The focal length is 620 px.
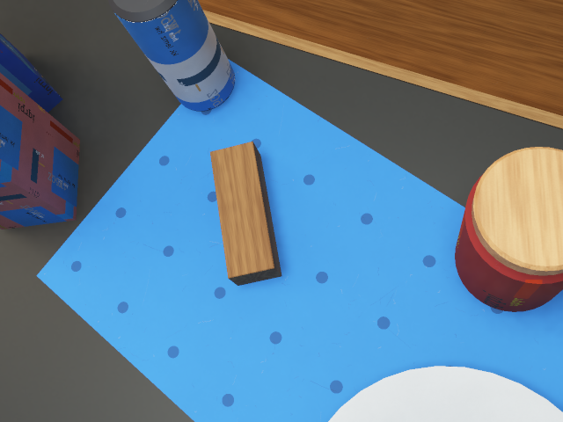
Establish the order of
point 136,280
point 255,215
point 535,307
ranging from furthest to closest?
point 136,280 → point 255,215 → point 535,307

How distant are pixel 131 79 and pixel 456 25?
64.6cm

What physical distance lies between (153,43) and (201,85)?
0.066m

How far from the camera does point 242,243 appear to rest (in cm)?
45.0

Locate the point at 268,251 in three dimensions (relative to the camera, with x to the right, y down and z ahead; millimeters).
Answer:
(-9, 28, 444)

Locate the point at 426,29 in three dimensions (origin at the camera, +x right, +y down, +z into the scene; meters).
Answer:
(0.245, -0.307, 1.057)

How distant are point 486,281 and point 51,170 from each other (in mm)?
331

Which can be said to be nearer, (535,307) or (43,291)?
(535,307)

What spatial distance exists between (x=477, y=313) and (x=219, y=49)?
0.891 feet

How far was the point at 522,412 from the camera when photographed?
392 mm

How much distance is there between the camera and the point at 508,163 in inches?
13.25

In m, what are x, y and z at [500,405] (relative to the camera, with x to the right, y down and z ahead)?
(0.139, 0.124, 0.396)

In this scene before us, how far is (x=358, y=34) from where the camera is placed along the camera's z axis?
1.167 metres

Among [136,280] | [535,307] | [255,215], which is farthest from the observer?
[136,280]

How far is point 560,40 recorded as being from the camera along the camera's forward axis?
93.2cm

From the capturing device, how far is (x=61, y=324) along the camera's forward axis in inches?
19.27

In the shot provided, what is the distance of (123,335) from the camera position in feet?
1.560

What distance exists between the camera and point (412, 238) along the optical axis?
1.493 feet

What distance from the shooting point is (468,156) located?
1.533ft

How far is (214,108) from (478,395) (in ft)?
0.984

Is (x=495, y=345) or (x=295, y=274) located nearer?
(x=495, y=345)
